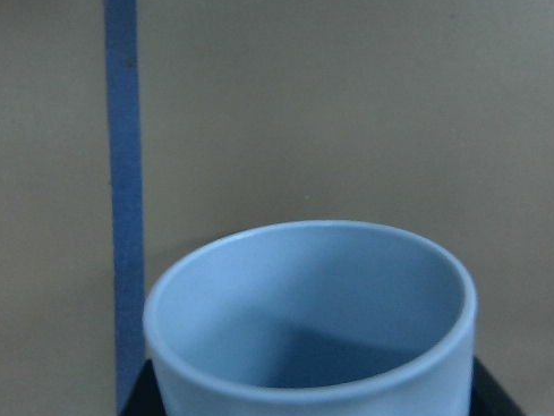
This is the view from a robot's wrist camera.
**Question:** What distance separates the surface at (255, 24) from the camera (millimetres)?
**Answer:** approximately 168 millimetres

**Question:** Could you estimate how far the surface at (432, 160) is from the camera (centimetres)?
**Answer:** approximately 18.3 centimetres

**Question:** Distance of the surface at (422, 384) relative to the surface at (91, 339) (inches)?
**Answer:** approximately 4.4 inches

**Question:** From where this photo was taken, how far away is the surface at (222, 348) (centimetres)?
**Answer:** approximately 16.2 centimetres

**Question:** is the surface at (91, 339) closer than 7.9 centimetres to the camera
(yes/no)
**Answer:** no

